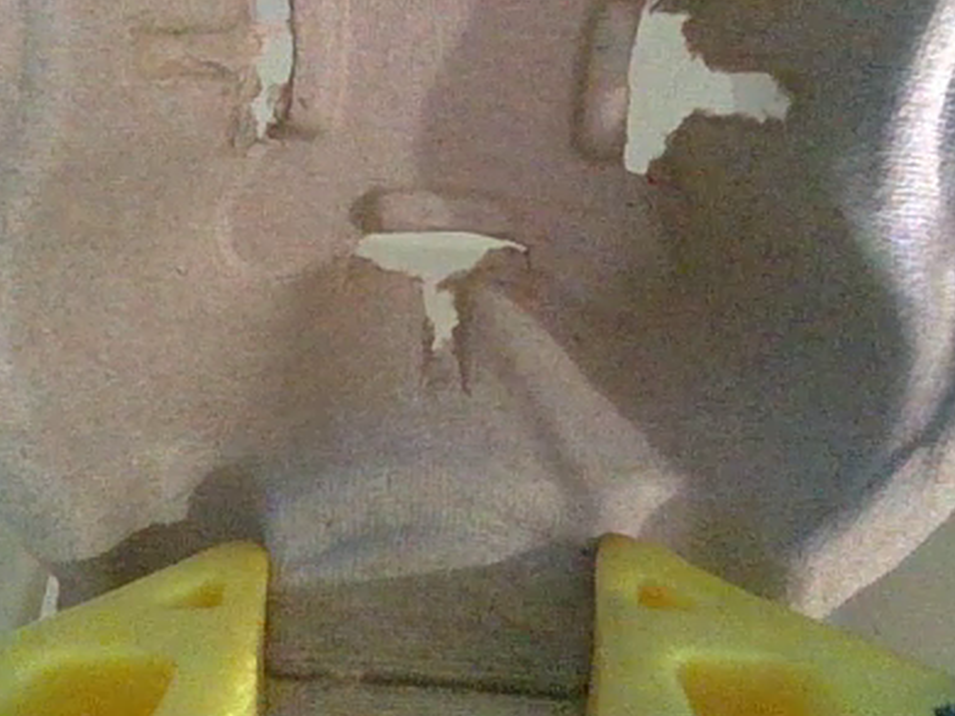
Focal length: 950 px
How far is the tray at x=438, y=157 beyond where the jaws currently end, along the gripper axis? The tray at x=438, y=157 is 2.0 inches ahead.
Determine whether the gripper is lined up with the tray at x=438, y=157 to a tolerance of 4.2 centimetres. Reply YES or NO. YES
